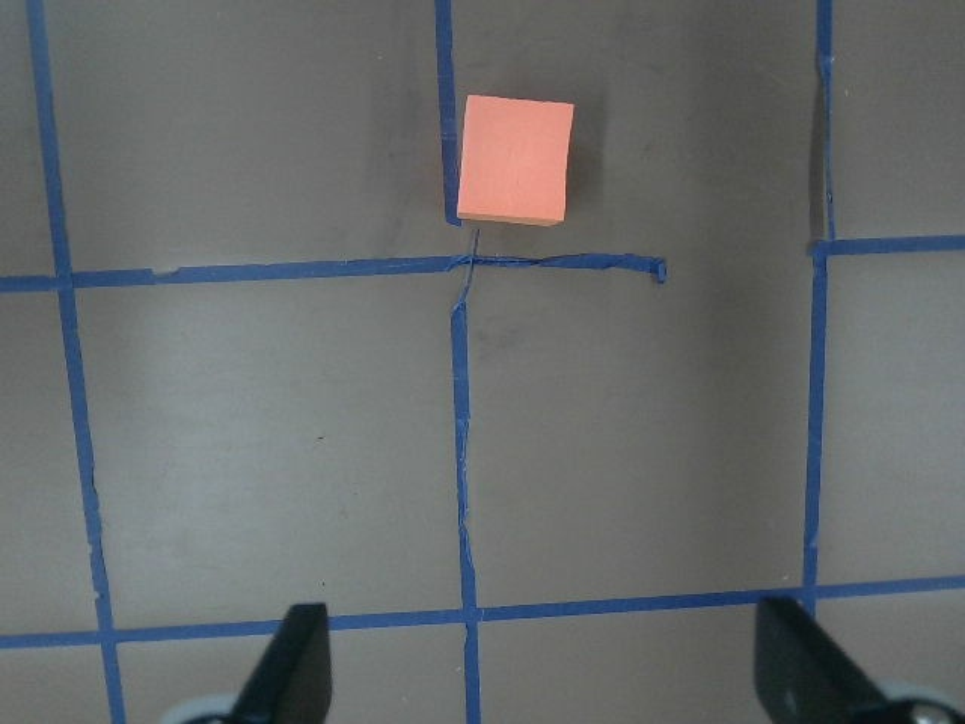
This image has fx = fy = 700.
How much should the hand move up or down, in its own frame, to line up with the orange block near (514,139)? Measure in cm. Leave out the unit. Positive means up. 15.6
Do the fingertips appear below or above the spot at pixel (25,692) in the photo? above
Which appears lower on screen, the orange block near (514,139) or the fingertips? the fingertips
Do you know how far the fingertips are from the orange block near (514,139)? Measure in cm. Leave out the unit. 28.3
